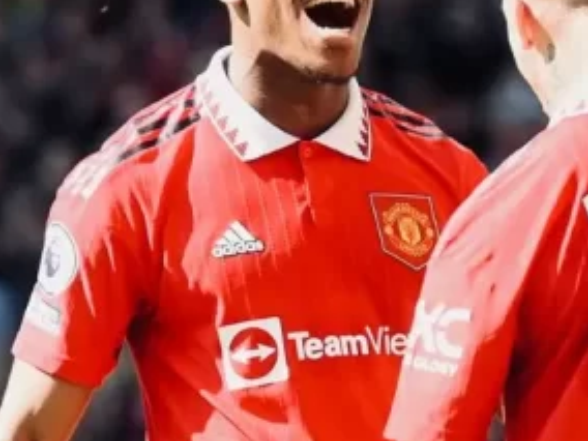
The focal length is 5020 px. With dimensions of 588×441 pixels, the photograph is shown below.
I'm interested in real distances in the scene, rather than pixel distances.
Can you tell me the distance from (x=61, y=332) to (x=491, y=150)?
47.1 ft

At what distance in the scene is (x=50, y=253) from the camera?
9.14 meters

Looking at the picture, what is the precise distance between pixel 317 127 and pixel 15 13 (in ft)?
55.1

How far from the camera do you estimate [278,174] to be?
30.9ft

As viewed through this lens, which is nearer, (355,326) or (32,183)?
(355,326)

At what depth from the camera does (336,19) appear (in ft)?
30.8

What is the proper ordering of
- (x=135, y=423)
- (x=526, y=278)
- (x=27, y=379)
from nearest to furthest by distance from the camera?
1. (x=526, y=278)
2. (x=27, y=379)
3. (x=135, y=423)

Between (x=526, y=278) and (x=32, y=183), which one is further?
(x=32, y=183)

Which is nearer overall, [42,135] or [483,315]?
[483,315]

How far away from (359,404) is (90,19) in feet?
55.4

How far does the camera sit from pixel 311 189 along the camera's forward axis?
30.9 feet

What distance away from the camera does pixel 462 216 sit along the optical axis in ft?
24.0

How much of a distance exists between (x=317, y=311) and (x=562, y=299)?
204 centimetres

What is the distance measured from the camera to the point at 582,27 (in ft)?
24.5

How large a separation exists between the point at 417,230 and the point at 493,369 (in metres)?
2.34

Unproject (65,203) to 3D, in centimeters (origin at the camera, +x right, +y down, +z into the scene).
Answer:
(-42, -3, 916)

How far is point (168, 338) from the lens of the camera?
30.1 feet

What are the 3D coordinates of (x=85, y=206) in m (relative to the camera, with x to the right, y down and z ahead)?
(-0.38, -0.03, 9.08)

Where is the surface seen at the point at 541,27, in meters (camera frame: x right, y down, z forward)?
(0.37, -0.29, 7.55)

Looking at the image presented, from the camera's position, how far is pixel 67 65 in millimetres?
25103

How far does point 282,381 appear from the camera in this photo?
9012mm

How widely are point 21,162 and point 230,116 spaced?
14684 millimetres

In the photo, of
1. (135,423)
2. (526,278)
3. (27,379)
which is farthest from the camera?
(135,423)
